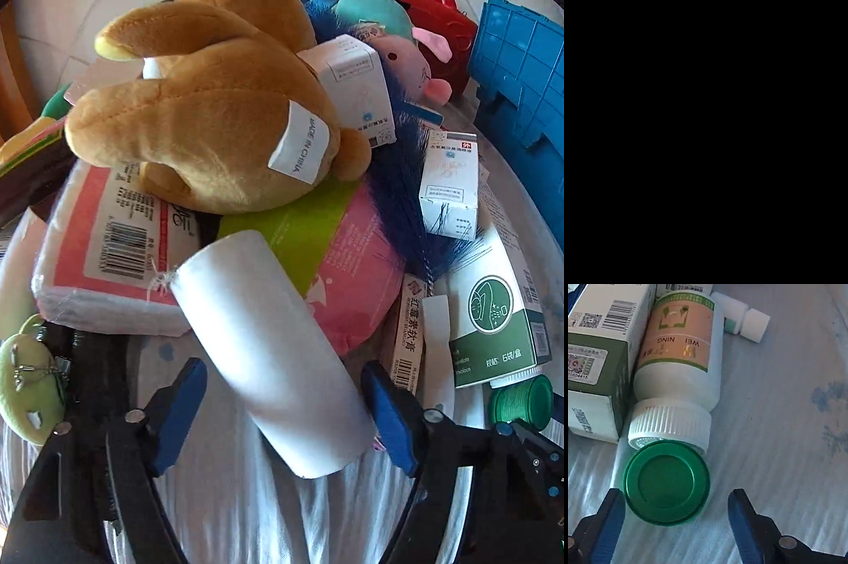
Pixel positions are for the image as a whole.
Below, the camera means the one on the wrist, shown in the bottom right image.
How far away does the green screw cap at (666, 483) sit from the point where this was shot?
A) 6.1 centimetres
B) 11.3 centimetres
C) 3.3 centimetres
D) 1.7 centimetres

B

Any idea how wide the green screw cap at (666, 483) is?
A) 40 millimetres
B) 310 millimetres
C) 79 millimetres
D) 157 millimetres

A

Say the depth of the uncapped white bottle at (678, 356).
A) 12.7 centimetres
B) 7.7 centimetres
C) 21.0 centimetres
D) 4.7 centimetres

A

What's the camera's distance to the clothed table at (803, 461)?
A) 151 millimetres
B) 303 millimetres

A

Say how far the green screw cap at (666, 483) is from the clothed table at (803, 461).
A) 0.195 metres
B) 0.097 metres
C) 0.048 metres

B

